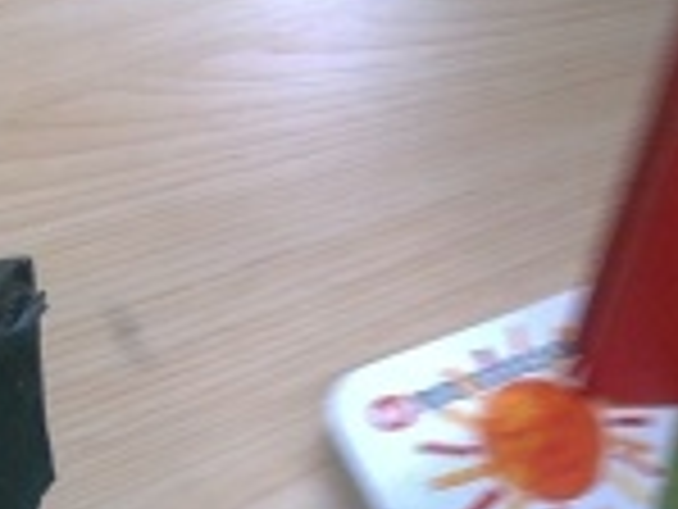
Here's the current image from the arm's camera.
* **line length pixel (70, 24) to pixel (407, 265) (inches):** 4
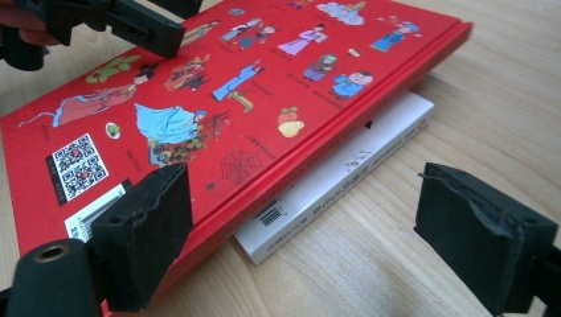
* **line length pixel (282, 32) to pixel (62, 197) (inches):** 6
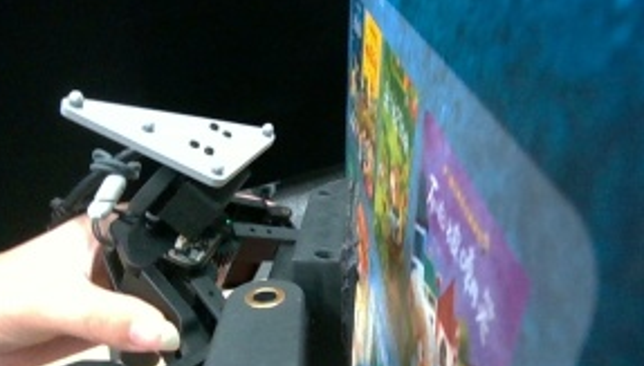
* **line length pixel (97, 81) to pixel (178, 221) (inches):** 39
